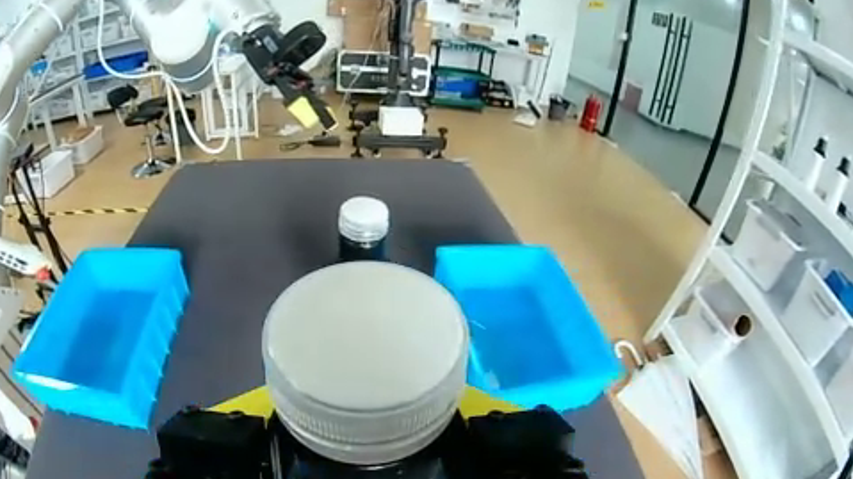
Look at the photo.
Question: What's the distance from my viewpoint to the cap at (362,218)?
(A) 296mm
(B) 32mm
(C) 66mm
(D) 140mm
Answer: (A)

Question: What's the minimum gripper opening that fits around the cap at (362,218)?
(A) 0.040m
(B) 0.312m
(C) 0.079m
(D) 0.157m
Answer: (A)

